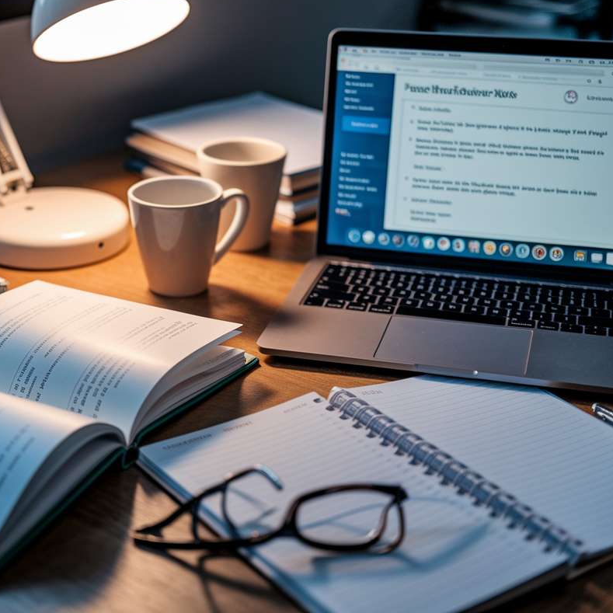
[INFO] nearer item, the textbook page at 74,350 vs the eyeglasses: eyeglasses
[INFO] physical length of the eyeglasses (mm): 148
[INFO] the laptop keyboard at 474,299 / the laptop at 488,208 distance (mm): 77
